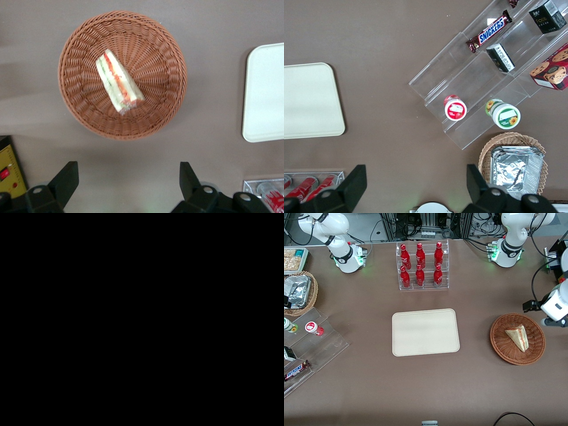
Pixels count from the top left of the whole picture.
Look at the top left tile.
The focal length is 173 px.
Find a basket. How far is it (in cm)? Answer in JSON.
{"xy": [80, 107], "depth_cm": 42.7}
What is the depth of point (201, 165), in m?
0.532
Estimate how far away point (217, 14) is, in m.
0.396
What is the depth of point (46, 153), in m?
0.512
